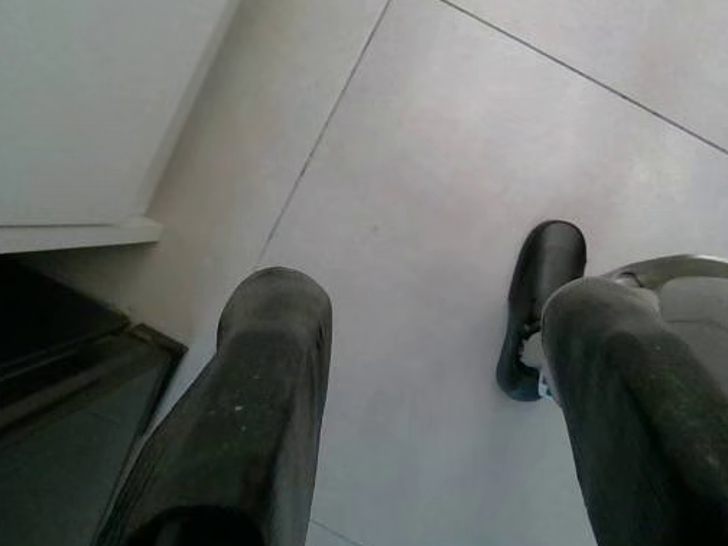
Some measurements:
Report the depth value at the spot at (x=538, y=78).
59.5 centimetres.

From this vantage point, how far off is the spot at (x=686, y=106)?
58.1 centimetres.

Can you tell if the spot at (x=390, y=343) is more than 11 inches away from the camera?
Yes.

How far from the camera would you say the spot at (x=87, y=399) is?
47.3 centimetres.

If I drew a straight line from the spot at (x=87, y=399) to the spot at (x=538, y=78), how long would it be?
51.0 centimetres.

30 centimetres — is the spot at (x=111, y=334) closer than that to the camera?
No.

